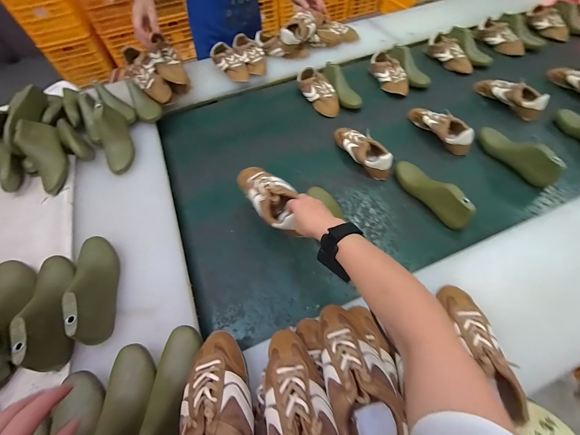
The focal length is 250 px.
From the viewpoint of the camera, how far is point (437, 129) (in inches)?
29.68

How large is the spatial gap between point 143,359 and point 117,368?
39 mm

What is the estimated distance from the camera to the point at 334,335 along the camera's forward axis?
0.392 meters

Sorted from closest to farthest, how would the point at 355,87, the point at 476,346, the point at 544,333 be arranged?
the point at 476,346 → the point at 544,333 → the point at 355,87

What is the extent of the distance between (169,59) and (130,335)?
0.830 m

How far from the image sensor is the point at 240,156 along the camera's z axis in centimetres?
74.7

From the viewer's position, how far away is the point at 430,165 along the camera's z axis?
752mm

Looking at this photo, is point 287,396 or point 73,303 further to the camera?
point 73,303

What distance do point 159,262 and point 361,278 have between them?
44.1cm

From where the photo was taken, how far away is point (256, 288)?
0.576 metres

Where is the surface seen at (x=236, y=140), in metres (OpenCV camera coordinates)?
(-0.166, -0.239, 0.780)

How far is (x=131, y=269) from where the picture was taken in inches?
21.56

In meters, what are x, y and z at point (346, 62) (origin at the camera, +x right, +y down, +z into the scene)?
(0.236, -0.642, 1.041)

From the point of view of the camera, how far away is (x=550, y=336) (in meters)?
0.442

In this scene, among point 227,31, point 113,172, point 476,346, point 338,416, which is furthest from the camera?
point 227,31

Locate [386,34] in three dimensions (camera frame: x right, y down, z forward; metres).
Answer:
(0.422, -0.798, 1.096)

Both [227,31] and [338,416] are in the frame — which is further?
[227,31]

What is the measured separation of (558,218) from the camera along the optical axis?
1.836 ft

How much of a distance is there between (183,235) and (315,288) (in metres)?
0.354

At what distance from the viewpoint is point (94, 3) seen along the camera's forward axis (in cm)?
194.9

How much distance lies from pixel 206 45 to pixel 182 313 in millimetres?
1159

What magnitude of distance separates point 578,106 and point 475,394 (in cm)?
112.9
